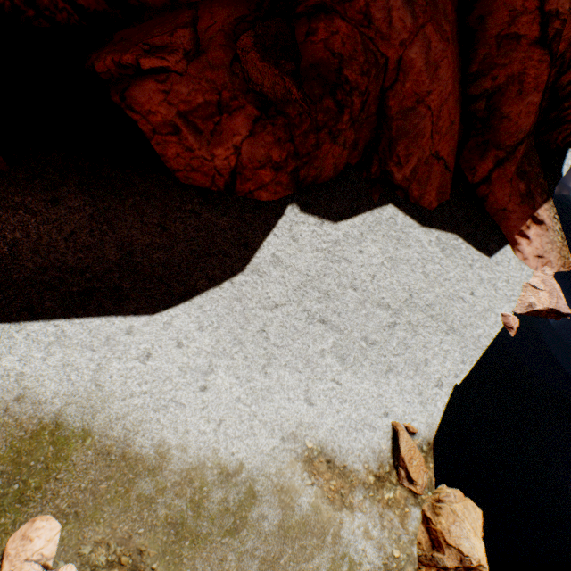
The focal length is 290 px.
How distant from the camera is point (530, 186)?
12.7m

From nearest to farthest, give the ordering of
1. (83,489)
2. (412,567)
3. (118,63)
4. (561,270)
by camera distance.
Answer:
1. (83,489)
2. (412,567)
3. (118,63)
4. (561,270)

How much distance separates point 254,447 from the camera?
638cm

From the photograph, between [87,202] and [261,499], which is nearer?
[261,499]

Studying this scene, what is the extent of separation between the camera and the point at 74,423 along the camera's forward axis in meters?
5.78

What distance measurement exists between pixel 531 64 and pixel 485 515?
15680mm

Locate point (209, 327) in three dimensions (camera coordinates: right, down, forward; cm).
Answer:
(-195, 108, 729)

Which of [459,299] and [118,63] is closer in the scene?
[118,63]

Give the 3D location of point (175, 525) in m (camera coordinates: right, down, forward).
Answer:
(-2.10, 4.58, 5.45)

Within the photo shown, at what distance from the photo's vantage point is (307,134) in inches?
324

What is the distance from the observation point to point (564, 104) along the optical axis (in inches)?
629

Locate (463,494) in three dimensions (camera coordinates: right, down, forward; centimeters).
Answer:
(475, 558, 762)

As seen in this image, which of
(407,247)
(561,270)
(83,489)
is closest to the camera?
(83,489)

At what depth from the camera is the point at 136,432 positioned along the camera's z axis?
234 inches

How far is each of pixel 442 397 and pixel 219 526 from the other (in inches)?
279

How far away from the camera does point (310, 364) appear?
7.61m

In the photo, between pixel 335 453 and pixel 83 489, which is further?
pixel 335 453

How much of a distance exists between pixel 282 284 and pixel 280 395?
2.96m

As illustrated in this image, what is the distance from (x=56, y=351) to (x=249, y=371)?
4319mm

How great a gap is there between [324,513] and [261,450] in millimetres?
1927

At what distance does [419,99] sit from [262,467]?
1179 cm

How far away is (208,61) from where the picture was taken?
7723 mm

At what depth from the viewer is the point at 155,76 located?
775 cm
